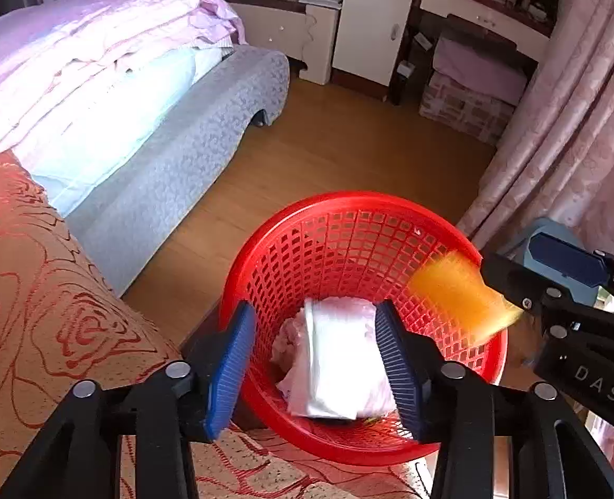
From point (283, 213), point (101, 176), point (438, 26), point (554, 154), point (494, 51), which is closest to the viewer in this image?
point (283, 213)

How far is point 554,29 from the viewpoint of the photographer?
0.645m

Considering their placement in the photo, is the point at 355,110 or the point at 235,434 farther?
the point at 355,110

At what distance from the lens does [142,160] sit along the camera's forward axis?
0.665 metres

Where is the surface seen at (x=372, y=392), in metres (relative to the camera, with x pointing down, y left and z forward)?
(0.133, -0.059, 0.274)

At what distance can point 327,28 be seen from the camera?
1.144 metres

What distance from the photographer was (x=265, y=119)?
1077 millimetres

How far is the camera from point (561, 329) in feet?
0.271

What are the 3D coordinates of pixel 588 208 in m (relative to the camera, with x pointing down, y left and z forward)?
(-0.088, -0.688, 0.565)

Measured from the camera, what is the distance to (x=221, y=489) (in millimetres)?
105

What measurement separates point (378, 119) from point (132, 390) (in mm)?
1348

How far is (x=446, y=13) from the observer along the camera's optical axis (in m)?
0.873

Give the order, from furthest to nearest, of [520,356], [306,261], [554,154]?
1. [520,356]
2. [554,154]
3. [306,261]

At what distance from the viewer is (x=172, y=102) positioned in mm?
724

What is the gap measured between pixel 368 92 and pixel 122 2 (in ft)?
3.627

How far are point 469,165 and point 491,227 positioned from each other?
18.88 inches

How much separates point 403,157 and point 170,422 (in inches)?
46.82

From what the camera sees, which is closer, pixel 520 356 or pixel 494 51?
pixel 520 356

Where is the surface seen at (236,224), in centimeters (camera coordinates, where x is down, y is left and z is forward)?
(-7.1, 20.1, 90.6)

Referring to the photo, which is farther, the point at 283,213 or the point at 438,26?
the point at 438,26

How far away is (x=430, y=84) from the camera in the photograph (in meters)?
1.191

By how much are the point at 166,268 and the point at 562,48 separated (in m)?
1.218

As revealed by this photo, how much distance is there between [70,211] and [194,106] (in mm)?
420
